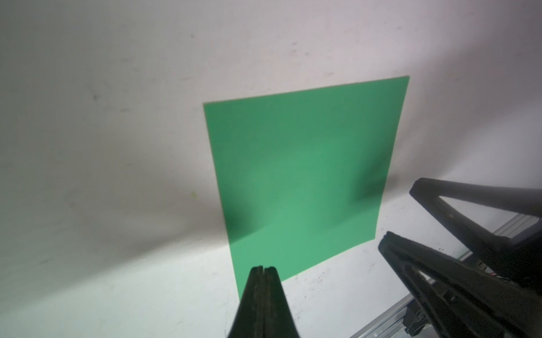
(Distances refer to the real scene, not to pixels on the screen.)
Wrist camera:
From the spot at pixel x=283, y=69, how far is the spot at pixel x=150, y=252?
98 millimetres
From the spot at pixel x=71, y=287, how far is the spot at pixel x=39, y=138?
61 millimetres
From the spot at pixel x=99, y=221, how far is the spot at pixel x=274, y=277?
73 millimetres
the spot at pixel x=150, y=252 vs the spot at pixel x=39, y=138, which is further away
the spot at pixel x=150, y=252
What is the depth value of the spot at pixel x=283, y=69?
82 millimetres
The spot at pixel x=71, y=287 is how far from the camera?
81 millimetres
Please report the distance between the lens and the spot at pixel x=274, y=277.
84 millimetres
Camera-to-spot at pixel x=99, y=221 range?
76 millimetres
